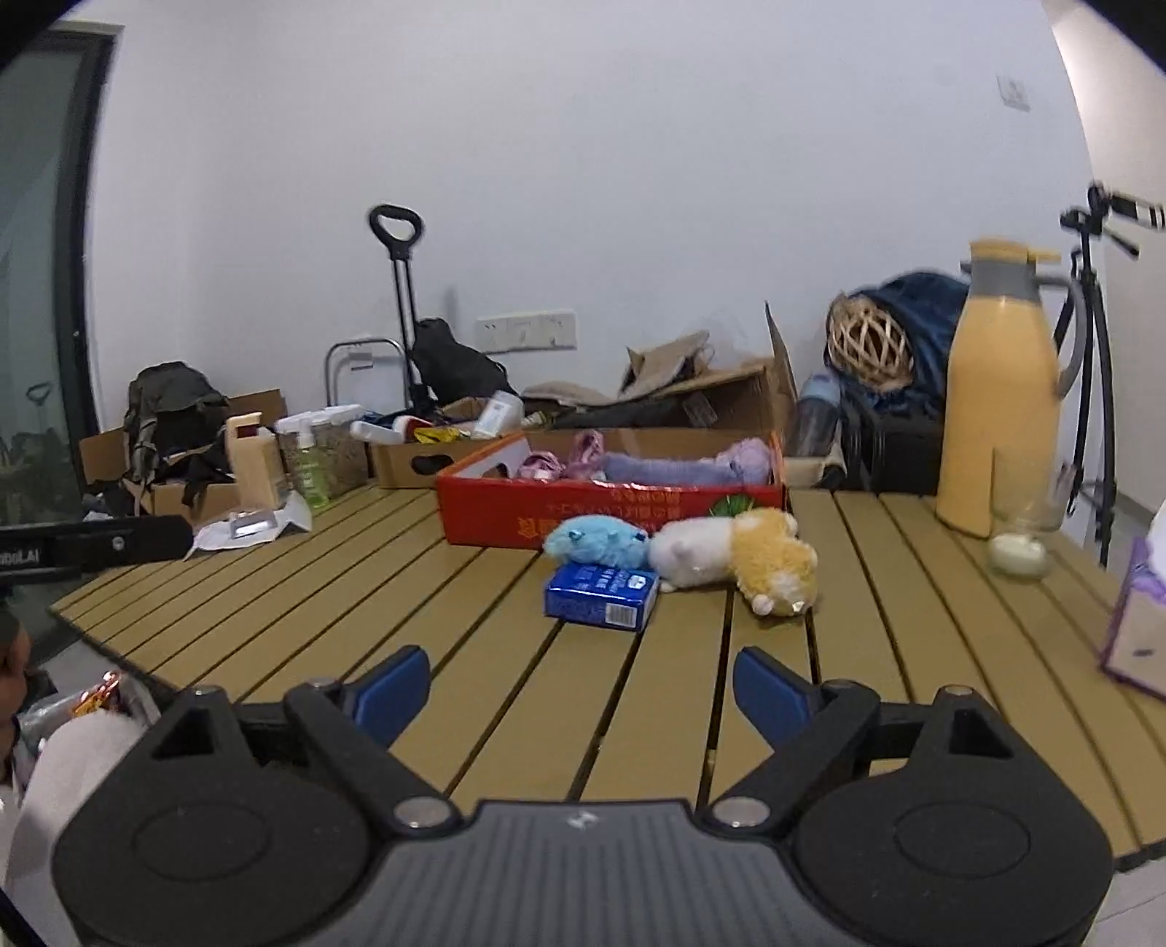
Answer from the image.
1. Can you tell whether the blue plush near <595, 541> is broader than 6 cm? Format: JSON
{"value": false}
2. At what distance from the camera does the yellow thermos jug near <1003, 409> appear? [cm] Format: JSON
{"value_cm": 40.1}
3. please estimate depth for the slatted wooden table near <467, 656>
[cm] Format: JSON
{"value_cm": 34.7}
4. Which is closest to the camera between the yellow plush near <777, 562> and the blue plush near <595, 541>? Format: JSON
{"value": "yellow plush"}
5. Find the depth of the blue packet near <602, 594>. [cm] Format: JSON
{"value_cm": 37.2}
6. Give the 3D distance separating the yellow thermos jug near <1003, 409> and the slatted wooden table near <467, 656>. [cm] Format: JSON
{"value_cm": 52.5}
